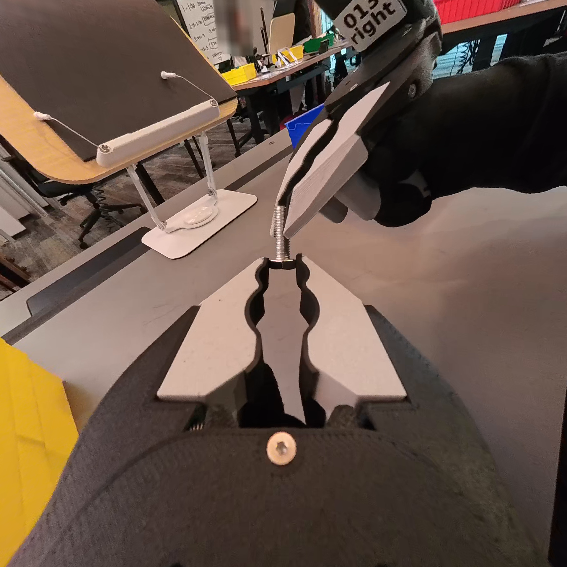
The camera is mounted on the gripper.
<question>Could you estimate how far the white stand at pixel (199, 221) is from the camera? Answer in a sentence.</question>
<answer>The estimated depth of the white stand at pixel (199, 221) from the camera is 19.0 inches.</answer>
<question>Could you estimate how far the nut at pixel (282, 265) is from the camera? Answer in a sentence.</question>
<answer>The estimated depth of the nut at pixel (282, 265) from the camera is 5.6 inches.</answer>
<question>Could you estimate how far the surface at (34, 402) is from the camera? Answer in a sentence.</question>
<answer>The estimated depth of the surface at (34, 402) from the camera is 8.4 inches.</answer>
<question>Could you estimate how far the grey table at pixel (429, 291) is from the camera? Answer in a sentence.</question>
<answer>The estimated depth of the grey table at pixel (429, 291) from the camera is 10.2 inches.</answer>
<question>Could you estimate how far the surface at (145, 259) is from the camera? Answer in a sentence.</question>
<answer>The estimated depth of the surface at (145, 259) from the camera is 17.7 inches.</answer>
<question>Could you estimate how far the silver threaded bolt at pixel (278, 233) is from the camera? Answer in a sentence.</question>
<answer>The estimated depth of the silver threaded bolt at pixel (278, 233) from the camera is 5.7 inches.</answer>
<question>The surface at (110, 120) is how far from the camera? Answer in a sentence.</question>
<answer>The estimated depth of the surface at (110, 120) from the camera is 13.5 inches.</answer>
